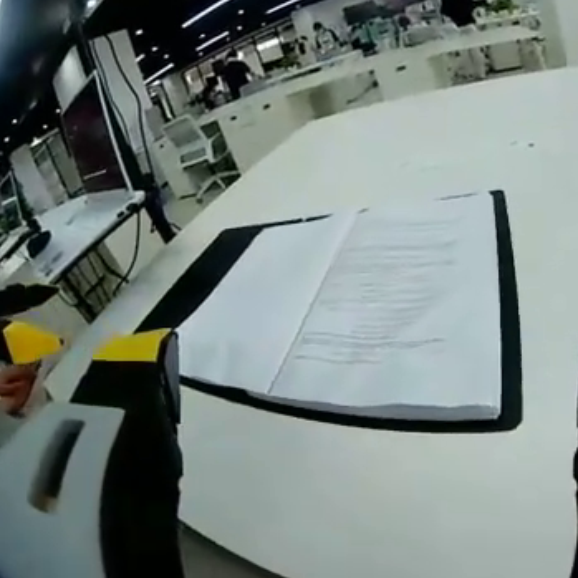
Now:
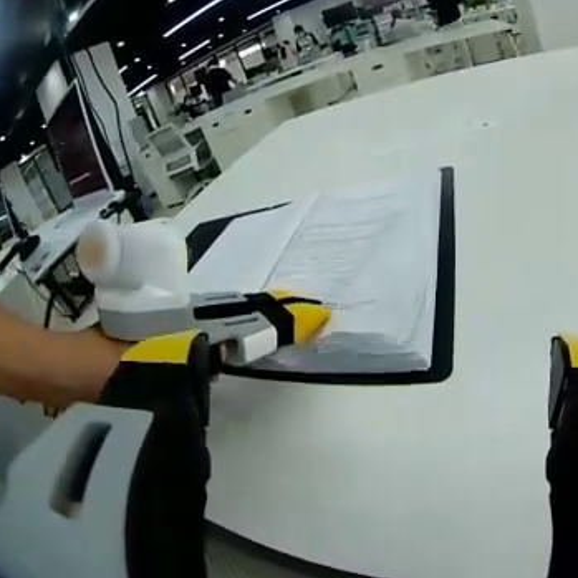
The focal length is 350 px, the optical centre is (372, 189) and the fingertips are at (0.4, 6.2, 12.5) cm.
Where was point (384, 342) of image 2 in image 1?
[449, 387]
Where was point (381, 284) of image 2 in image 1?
[440, 321]
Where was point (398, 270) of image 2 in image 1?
[457, 307]
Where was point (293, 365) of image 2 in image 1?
[351, 407]
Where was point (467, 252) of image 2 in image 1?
[528, 289]
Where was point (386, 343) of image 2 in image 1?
[451, 388]
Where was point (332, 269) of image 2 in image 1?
[382, 299]
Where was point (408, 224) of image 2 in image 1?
[463, 254]
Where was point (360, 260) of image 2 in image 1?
[413, 292]
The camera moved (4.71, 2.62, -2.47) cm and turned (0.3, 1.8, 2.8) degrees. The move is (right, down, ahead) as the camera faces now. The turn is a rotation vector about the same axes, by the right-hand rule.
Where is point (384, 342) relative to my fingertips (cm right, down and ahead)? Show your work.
Same point in image 1: (449, 387)
Lens distortion: too large to triangulate
Depth ≈ 23.1 cm
Right of the camera ≈ 0.9 cm
Down from the camera ≈ 10.8 cm
Offset = (right, down, depth) - fingertips = (0.9, 10.8, 23.1) - (0.4, 6.2, 12.5) = (0.5, 4.6, 10.6) cm
Between the fingers? no
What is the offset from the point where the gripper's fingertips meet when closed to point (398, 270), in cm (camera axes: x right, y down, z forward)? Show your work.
Same point in image 1: (457, 307)
Lens distortion: too large to triangulate
Depth ≈ 31.1 cm
Right of the camera ≈ 2.4 cm
Down from the camera ≈ 7.4 cm
Offset = (right, down, depth) - fingertips = (2.4, 7.4, 31.1) - (0.4, 6.2, 12.5) = (2.0, 1.2, 18.6) cm
Between the fingers? no
